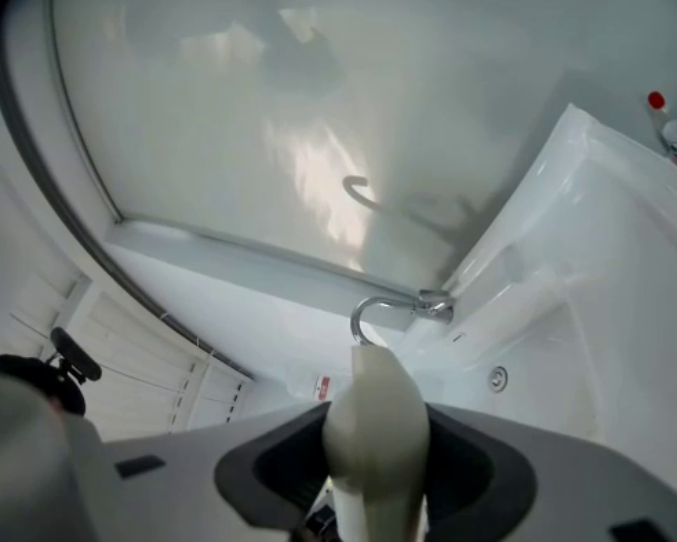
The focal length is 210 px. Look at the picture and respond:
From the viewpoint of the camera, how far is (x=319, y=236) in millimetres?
721

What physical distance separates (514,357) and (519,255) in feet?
0.817

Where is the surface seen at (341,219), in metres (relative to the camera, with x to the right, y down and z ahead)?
(0.007, -0.155, 0.639)

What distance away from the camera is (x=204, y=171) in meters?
0.642

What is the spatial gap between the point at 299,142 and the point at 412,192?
30.7cm

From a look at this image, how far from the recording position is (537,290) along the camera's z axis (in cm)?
27.1

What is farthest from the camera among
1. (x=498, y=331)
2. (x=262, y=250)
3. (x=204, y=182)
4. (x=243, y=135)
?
(x=262, y=250)

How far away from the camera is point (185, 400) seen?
7.203ft

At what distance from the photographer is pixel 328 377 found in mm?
1574

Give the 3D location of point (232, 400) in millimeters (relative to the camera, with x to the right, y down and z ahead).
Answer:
(-2092, 2353, 3369)

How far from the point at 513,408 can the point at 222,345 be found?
2553 mm

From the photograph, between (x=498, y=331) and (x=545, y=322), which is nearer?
(x=545, y=322)

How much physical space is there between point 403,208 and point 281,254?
0.520 m

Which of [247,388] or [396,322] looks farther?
[247,388]

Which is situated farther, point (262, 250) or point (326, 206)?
point (262, 250)

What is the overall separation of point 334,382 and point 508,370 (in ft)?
4.707

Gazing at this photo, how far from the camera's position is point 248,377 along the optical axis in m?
3.615

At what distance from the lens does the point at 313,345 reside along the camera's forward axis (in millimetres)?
1164

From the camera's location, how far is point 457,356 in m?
0.508

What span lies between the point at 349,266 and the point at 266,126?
51.8cm

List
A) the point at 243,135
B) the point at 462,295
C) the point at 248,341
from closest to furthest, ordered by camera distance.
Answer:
the point at 462,295 → the point at 243,135 → the point at 248,341

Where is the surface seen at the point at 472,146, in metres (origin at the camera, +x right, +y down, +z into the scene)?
(0.272, -0.277, 0.369)

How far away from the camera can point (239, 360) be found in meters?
2.756
